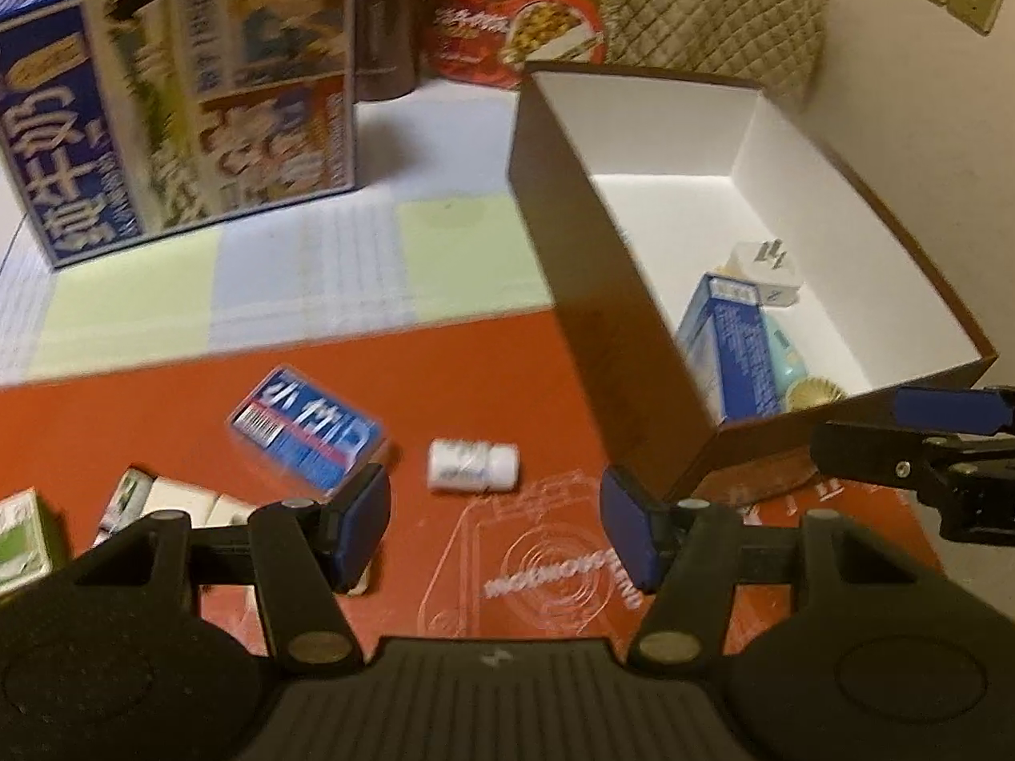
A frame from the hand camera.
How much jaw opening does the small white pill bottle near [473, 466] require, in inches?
The small white pill bottle near [473, 466]: about 1.1 in.
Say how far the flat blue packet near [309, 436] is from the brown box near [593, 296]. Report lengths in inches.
7.1 in
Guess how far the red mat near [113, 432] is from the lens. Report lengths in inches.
12.6 in or so.
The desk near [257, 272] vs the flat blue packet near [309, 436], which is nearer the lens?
That would be the flat blue packet.
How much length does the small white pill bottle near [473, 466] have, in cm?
It comes to about 5.0 cm.
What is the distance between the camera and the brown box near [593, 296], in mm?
Somewhere near 352 mm.
